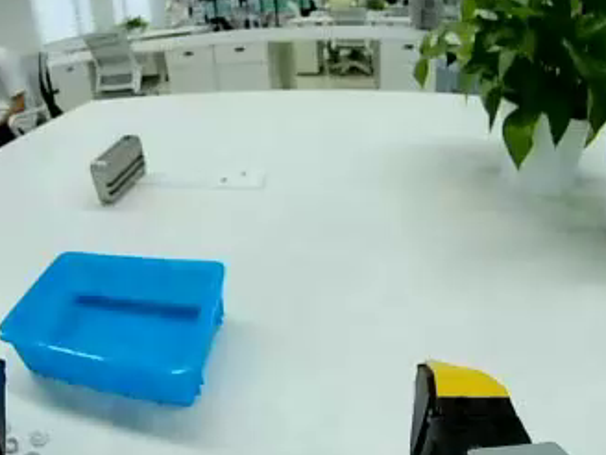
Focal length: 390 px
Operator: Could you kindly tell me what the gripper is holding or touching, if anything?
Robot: The gripper does not appear to be holding or touching anything in the part of it that is visible.
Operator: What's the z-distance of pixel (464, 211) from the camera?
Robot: 402mm.
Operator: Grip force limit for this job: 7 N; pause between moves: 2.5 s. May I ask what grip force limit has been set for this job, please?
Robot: The grip force limit for this job is 7 N.
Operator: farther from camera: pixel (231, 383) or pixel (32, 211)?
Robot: Pixel (32, 211).
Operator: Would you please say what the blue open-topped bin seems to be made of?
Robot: It seems to be made of plastic.
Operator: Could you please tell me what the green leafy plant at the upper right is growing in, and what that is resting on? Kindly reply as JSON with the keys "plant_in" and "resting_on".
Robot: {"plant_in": "white pot", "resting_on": "white table"}
